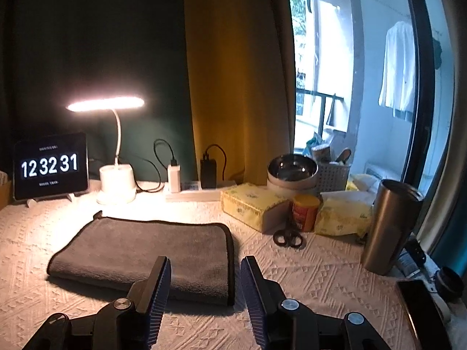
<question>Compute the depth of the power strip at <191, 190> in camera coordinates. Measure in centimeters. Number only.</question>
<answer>56.0</answer>
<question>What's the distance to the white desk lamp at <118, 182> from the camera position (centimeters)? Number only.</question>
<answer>55.5</answer>
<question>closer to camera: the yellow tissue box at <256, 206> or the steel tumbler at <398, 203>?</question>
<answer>steel tumbler</answer>
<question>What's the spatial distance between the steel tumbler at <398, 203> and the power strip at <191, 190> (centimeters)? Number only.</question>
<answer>45.3</answer>
